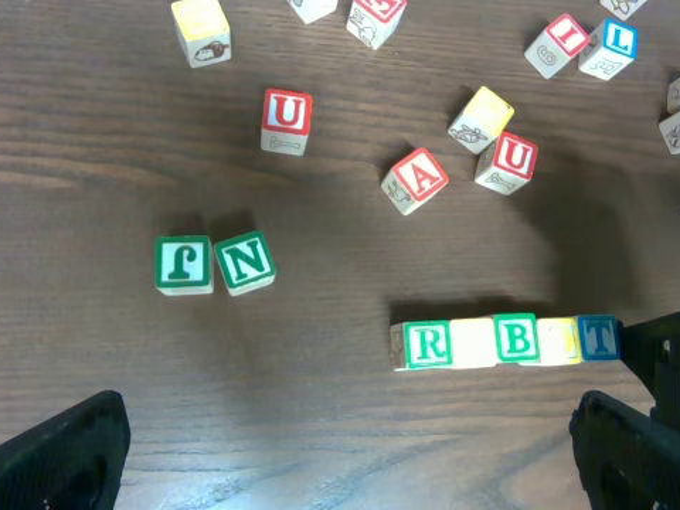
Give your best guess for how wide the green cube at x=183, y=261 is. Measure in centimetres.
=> about 3.0 centimetres
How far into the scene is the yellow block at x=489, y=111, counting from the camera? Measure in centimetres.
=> about 32.2 centimetres
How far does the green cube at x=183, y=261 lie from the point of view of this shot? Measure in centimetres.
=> about 26.2 centimetres
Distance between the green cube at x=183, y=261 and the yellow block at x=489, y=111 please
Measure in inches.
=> about 9.0 inches
